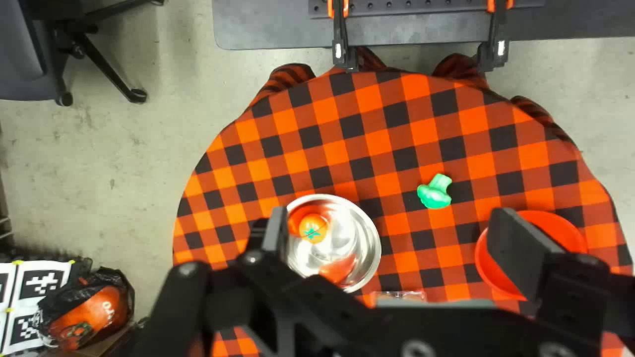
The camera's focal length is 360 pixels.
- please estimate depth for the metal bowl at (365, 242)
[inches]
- 28.2 in
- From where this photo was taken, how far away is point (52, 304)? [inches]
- 66.5 in
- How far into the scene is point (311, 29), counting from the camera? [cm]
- 58.6 cm
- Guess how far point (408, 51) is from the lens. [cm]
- 117.9 cm
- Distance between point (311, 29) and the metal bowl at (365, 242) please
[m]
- 0.401 m
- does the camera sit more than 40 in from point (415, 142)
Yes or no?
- no
